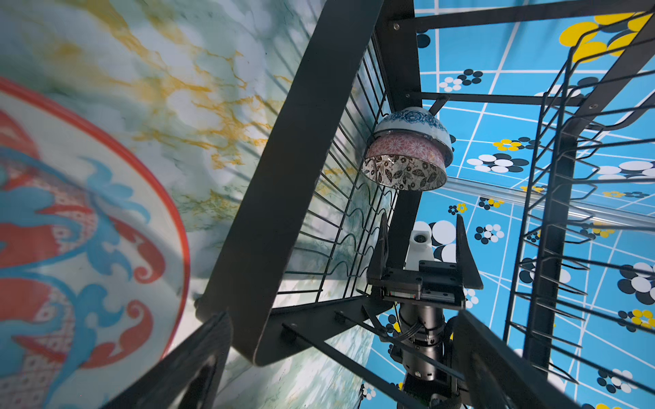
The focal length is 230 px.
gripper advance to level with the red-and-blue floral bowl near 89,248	20 mm
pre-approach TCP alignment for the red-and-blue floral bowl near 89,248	left 114 mm; up 20 mm
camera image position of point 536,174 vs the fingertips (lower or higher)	higher
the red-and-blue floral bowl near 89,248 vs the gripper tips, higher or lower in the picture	higher
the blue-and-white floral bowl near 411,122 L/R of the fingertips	right
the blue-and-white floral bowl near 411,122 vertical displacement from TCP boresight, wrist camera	up 32 mm
